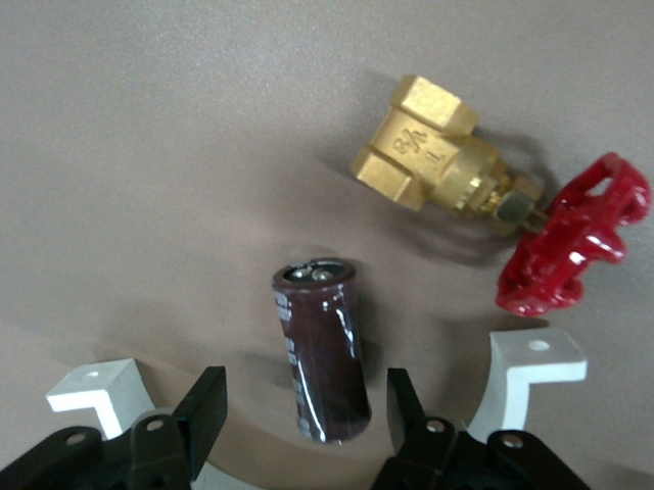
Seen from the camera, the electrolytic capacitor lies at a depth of 5.0 in.
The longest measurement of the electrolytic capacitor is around 2.6 in.
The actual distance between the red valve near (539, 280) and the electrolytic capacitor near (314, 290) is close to 2.5 in.
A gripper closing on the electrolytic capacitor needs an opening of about 1.0 in.
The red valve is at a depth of 4.0 in.
